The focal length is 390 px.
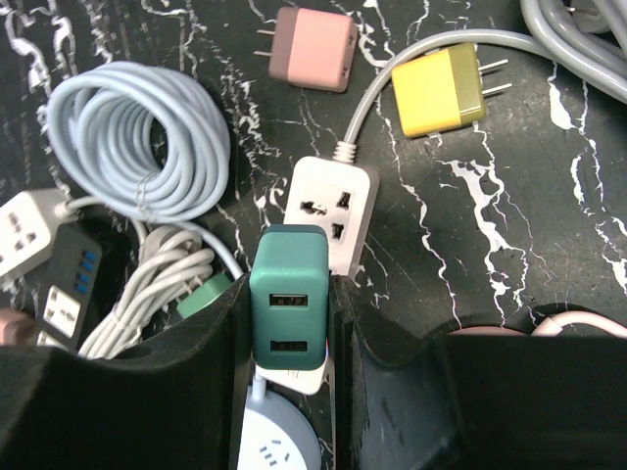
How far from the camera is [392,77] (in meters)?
0.217

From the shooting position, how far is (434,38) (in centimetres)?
22.3

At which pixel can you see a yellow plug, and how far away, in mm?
[446, 89], 206 mm

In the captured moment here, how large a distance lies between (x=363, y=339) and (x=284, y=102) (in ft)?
0.712

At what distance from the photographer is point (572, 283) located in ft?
0.751

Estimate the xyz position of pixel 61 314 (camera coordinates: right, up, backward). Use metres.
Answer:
(-0.215, -0.065, -0.324)

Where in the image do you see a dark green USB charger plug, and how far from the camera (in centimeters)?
[289,294], 12.9 centimeters

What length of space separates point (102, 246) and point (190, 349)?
26.5 centimetres

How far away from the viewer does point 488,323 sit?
9.78 inches

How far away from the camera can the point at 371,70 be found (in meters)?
0.241

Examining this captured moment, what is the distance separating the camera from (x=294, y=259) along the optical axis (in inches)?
5.20

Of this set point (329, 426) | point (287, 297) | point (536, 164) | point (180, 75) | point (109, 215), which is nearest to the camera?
point (287, 297)

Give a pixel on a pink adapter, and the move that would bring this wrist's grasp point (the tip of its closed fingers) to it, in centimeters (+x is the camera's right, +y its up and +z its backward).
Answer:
(311, 47), offset (0.6, 12.8, -7.4)

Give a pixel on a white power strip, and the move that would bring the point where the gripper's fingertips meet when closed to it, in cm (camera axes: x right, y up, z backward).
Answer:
(333, 211), offset (2.0, 3.4, -8.5)

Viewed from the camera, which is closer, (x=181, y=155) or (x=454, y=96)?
(x=454, y=96)

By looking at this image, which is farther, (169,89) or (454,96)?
(169,89)

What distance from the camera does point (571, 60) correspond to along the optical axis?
19.1 cm

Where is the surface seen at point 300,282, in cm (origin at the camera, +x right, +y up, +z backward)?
(-0.5, -1.5, -12.8)

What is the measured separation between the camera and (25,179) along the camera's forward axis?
1.145ft

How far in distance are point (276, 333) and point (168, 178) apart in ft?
0.543

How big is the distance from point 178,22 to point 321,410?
0.309 m
